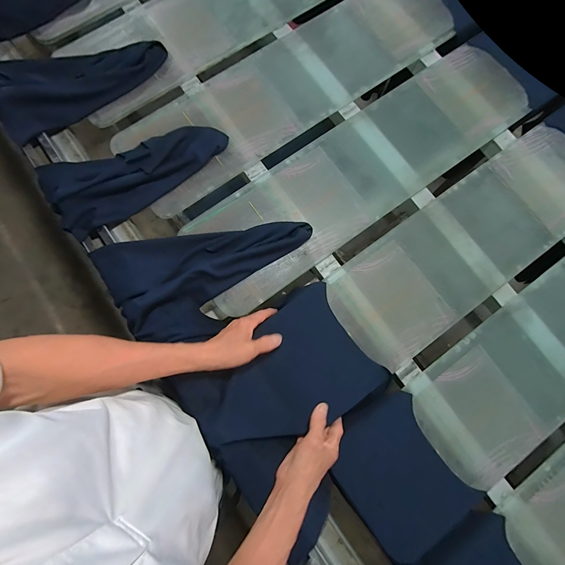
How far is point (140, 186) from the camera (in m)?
0.495
